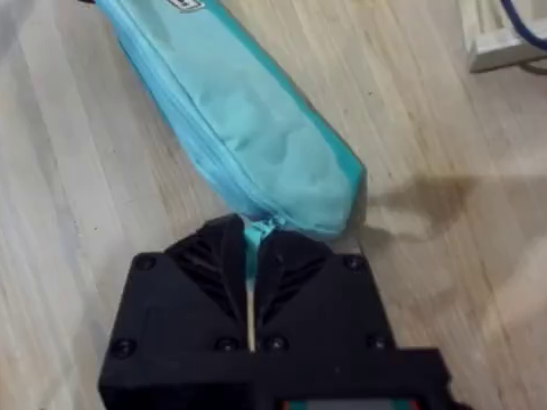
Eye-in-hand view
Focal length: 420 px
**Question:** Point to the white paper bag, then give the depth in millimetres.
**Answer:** This image doesn't seem to have a white paper bag in it.

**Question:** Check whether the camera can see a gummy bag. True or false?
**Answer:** false

